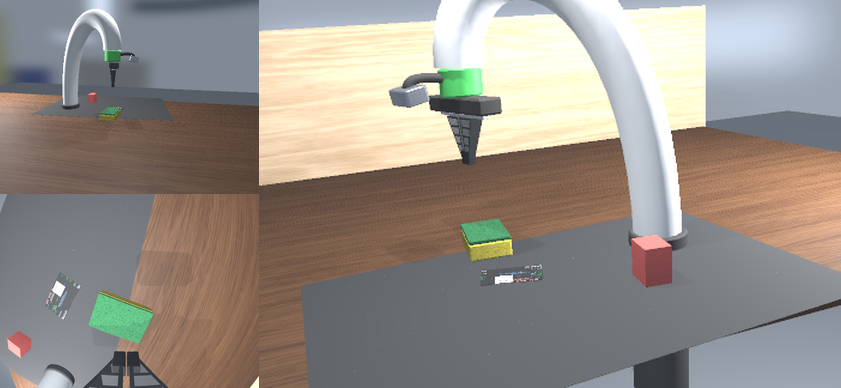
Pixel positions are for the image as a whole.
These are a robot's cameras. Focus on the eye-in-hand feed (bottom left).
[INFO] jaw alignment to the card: left: 13.0 cm, then up: 2.7 cm
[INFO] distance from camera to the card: 24.1 cm
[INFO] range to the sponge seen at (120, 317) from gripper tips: 10.8 cm
